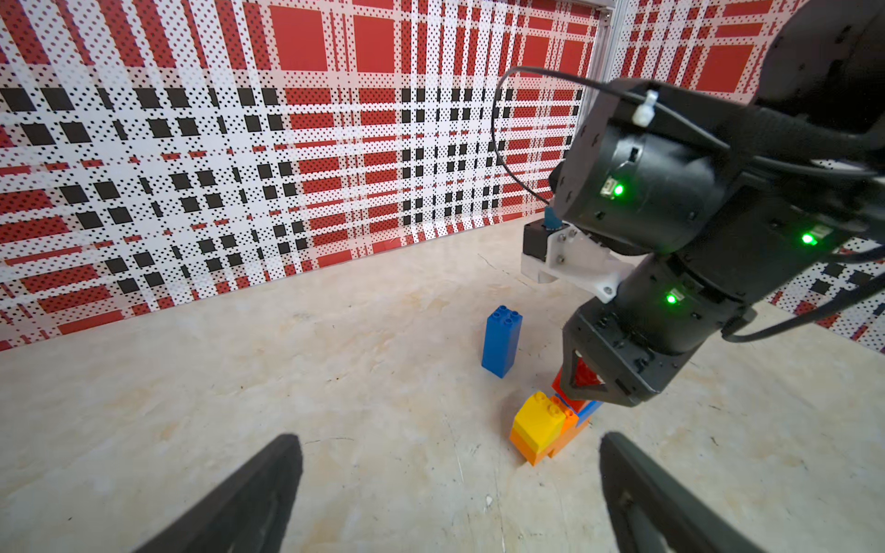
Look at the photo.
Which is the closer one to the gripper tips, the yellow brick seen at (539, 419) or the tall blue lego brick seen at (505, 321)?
yellow brick
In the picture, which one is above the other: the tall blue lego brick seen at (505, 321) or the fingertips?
the tall blue lego brick seen at (505, 321)
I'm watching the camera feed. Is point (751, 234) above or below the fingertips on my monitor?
above
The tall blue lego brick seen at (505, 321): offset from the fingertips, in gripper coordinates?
right: 2.7 inches, down: 4.8 inches, forward: 9.2 inches
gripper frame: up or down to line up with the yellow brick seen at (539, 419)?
down
